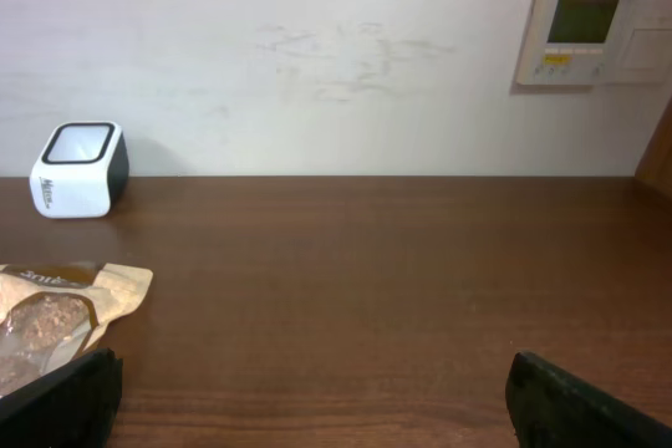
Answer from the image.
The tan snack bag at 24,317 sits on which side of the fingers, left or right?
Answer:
left
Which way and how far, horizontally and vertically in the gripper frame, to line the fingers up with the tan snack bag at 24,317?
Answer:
0.216 meters left / 0.118 meters down
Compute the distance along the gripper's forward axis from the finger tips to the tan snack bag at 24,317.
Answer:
0.169 meters
